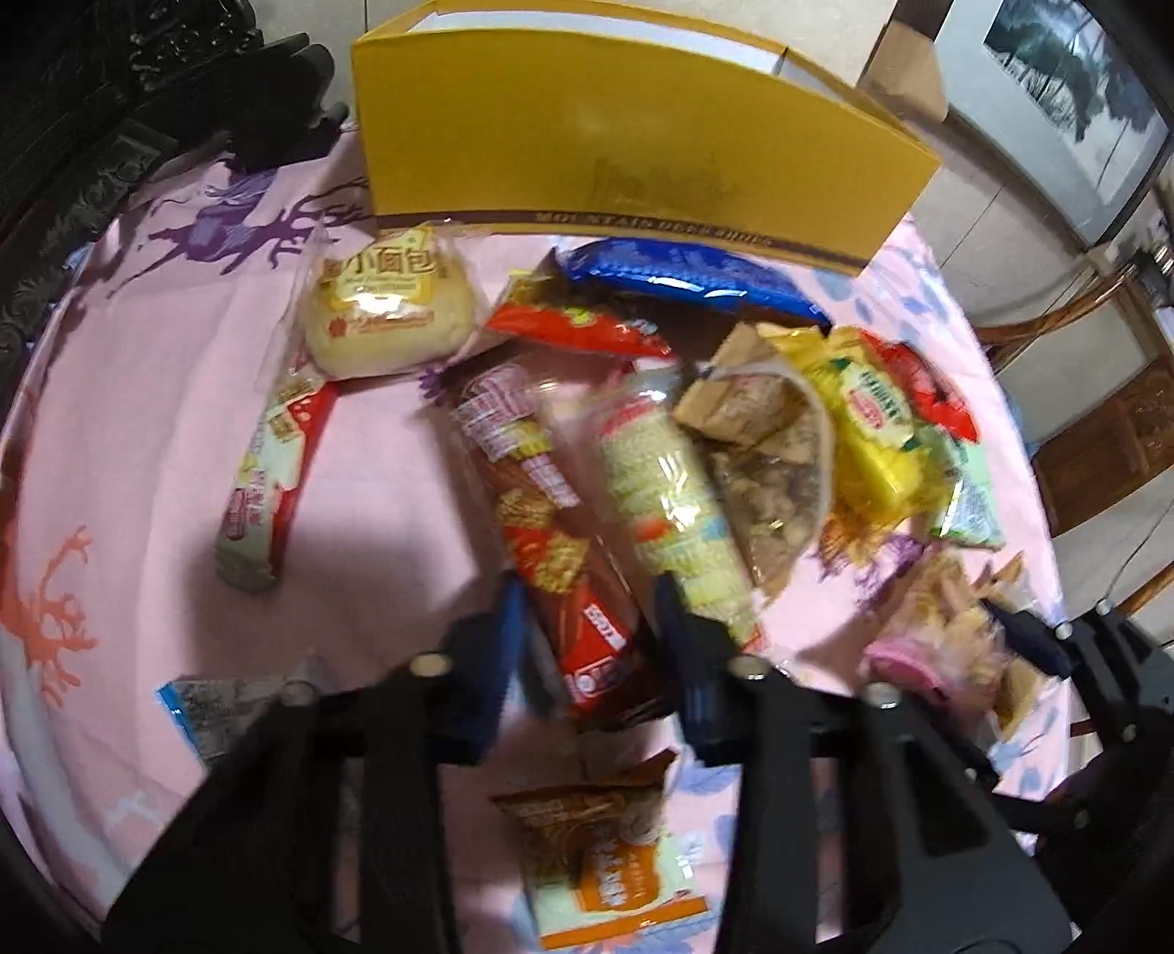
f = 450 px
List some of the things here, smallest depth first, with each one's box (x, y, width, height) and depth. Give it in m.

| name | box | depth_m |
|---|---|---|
| red snack packet | [215, 349, 122, 242] | 0.124 |
| clear plastic snack bag | [597, 362, 164, 285] | 0.130 |
| wrapped bread bun | [302, 226, 174, 153] | 0.147 |
| yellow snack bag | [757, 323, 184, 205] | 0.152 |
| blue snack package | [558, 238, 273, 96] | 0.154 |
| yellow cardboard box | [352, 0, 586, 273] | 0.160 |
| red snack packet | [486, 298, 186, 60] | 0.161 |
| green yellow snack package | [921, 426, 84, 124] | 0.165 |
| red snack packet | [860, 329, 119, 114] | 0.179 |

